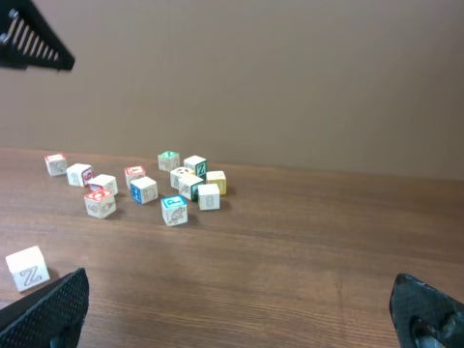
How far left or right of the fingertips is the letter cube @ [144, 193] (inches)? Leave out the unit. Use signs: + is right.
-5.9
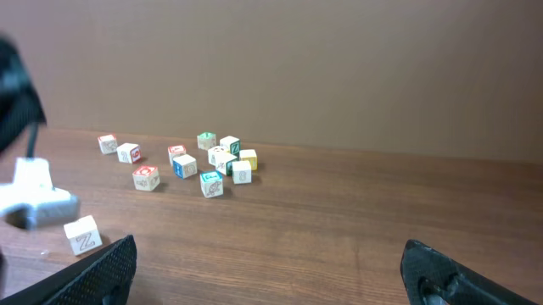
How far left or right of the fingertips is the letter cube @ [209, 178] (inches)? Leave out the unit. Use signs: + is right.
-3.7
